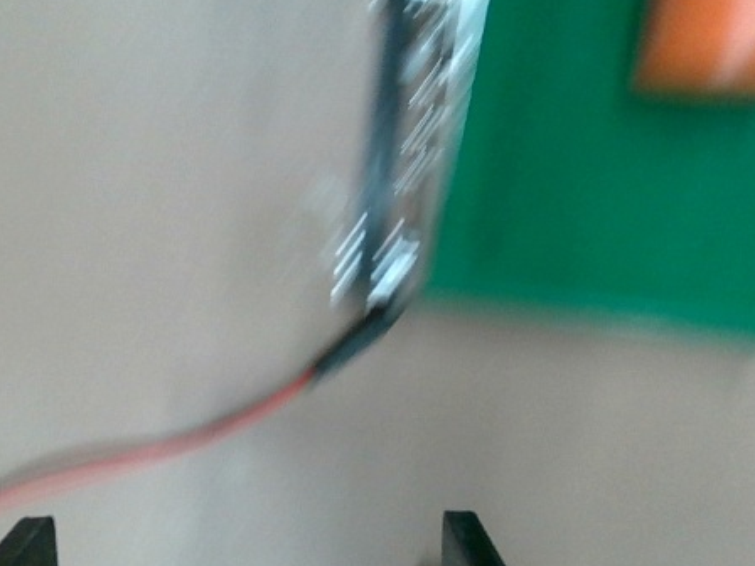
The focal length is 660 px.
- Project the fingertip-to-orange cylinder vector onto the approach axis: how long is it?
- Approx. 1.5 inches.
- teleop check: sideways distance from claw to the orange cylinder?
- From here, 5.5 inches right.
